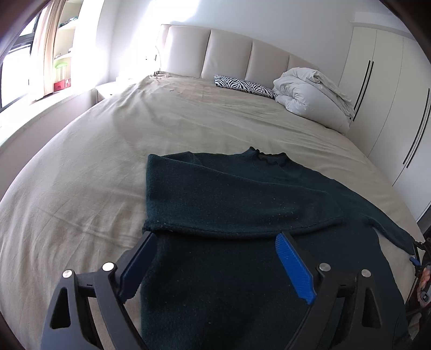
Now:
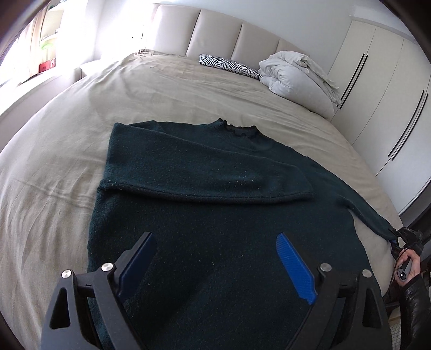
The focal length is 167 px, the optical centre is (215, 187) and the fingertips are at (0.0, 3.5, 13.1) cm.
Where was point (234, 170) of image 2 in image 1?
[273, 202]
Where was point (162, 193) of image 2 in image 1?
[215, 233]
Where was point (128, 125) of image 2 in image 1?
[163, 156]
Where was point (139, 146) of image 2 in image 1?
[180, 181]
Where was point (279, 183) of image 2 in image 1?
[314, 211]
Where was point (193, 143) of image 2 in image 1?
[232, 176]
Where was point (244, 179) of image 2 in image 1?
[284, 211]
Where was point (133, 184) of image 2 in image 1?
[183, 224]
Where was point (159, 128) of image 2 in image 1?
[196, 160]
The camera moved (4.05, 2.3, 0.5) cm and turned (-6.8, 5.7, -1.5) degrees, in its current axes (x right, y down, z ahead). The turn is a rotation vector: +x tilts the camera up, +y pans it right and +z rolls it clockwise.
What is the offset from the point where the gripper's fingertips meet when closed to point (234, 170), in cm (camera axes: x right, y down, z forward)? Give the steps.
In image 1: (273, 202)
Lens distortion: too large to triangulate
Estimated depth ≈ 27.4 cm
Right of the camera = (x − centre x) × depth ÷ focal length = (234 − 215) × 27.4 ÷ 167 = 3.1 cm
Down from the camera = (y − centre y) × depth ÷ focal length = (170 − 187) × 27.4 ÷ 167 = -2.8 cm
From the fingertips = (right, down, depth) − fingertips = (3.1, -2.8, 27.4) − (0.0, 3.5, 13.1) = (3.1, -6.3, 14.3) cm
Between the fingers? no
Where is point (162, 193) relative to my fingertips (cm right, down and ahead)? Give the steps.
In image 1: (215, 233)
Lens distortion: small
Without the rotation = (215, 233) rotated by (6.8, -5.7, 1.5) degrees = (198, 212)
Parallax in x = 198 − 162 = 36 px
Pixels from centre = 198 − 215 = -17 px
Depth = (focal length × move right − pixels from centre × move ahead) ÷ parallax = (167 × 4.05 − (-17) × 0.5) ÷ 36 = (676.35 − (-8.5)) ÷ 36 = 684.85 ÷ 36 = 19.0 cm
Right of the camera ≈ -6.2 cm
Down from the camera ≈ 0.8 cm
From the fingertips = (right, down, depth) − fingertips = (-6.2, 0.8, 19.0) − (0.0, 3.5, 13.1) = (-6.2, -2.7, 5.9) cm
Between the fingers? no
